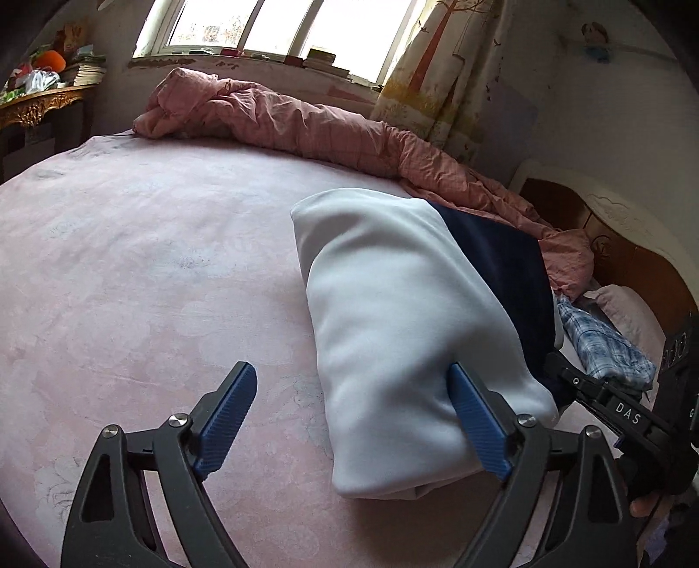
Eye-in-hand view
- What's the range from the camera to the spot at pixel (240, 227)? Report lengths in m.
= 0.287
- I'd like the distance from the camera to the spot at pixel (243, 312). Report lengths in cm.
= 18.6
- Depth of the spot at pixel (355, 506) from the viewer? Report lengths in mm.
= 105
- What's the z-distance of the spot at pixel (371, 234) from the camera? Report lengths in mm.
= 159
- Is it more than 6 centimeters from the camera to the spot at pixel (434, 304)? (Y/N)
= Y
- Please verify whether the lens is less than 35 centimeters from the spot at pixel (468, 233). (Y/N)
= Y
